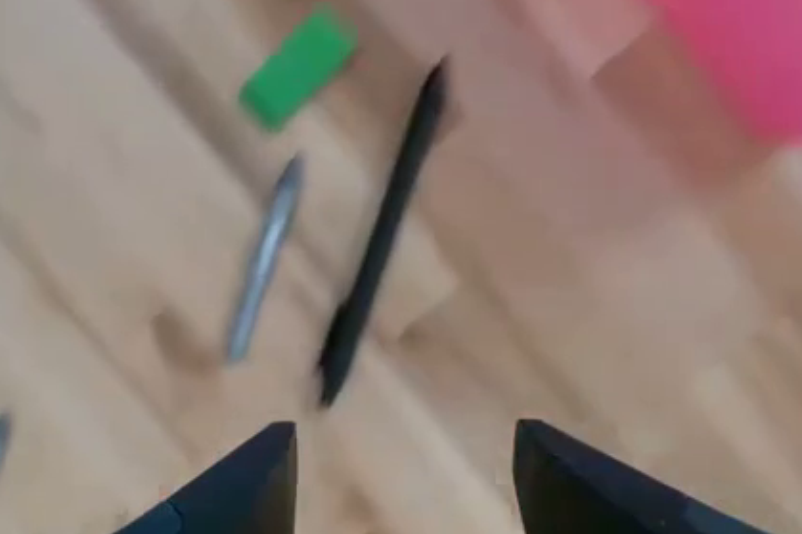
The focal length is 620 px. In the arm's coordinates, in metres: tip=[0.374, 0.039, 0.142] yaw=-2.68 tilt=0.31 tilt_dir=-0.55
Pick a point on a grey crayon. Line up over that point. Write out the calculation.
Grey crayon: pixel (263, 257)
Spot straight below the gripper: (443, 351)
Gap right in the image: about -0.074 m
Gap up in the image: about 0.038 m
Image right, in the arm's axes = (cos(yaw), sin(yaw)) = (cos(-2.68), sin(-2.68)) = (-0.895, -0.445)
Image up, in the arm's axes = (-sin(yaw), cos(yaw)) = (0.445, -0.895)
Move = gap right * image right + gap up * image up = -0.074 * (-0.895, -0.445) + 0.038 * (0.445, -0.895) = (0.083, -0.001) m
Target = tip + move = (0.374, 0.039) + (0.083, -0.001) = (0.457, 0.038) m
Distance to move = sqrt(0.083^2 + (-0.001)^2) = 0.083 m
Lined up to begin with (within 0.02 m)? 0.083 >= 0.02, so no
